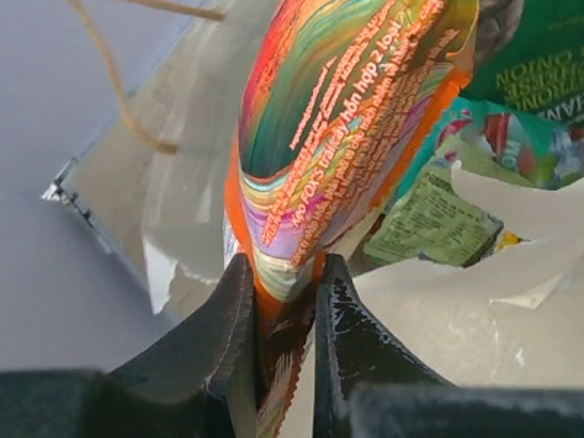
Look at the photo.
- If you stretched a string from the spot at 137,224 straight to the spot at 203,143, how long would it be?
- 35.2cm
- From this vantage point, how far off is the spot at 417,351?
- 51.0cm
- How far away from the viewer does the spot at 309,175 sit?
- 10.5cm
- How far does the spot at 8,243 lie from the point of view of this shot?
- 57.6cm
- Guess how far the spot at 551,223 is from the lens.
- 22.2cm
- Give me the depth of the spot at 137,224.
- 63.1cm
